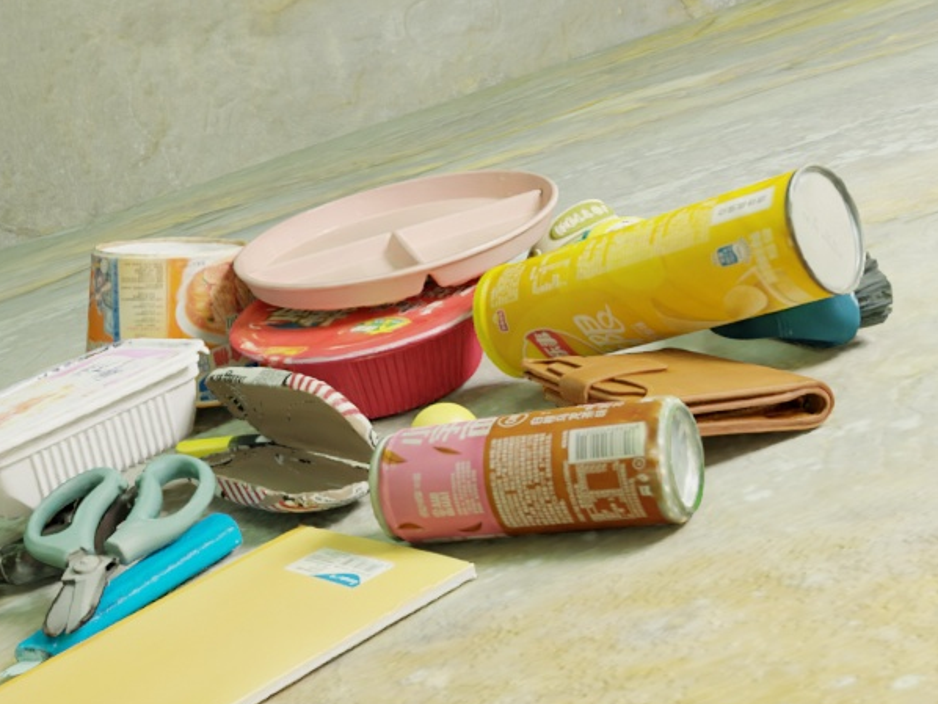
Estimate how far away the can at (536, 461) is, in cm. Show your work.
Edge pixels: (368, 482), (703, 456)
Actual size: about 15.7 cm
Size in the image = sqrt((703 - 368)^2 + (482 - 456)^2) = 336 px
Focal length: about 1440 px
Depth = focal length * actual size / size in the image = 1440 * 15.7 / 336 = 67.3 cm
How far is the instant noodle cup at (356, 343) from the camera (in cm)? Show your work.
Edge pixels: (234, 352), (476, 333)
Actual size: about 16.4 cm
Size in the image = sqrt((476 - 234)^2 + (352 - 333)^2) = 243 px
Depth = focal length * actual size / size in the image = 1440 * 16.4 / 243 = 97.2 cm
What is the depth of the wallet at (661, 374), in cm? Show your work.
Edge pixels: (528, 360), (826, 420)
Actual size: about 15.6 cm
Size in the image = sqrt((826 - 528)^2 + (420 - 360)^2) = 304 px
Depth = focal length * actual size / size in the image = 1440 * 15.6 / 304 = 73.9 cm
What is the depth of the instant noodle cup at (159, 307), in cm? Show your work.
Edge pixels: (89, 301), (253, 301)
Actual size: about 12.4 cm
Size in the image = 253 - 89 = 164 px
Depth = focal length * actual size / size in the image = 1440 * 12.4 / 164 = 108.9 cm
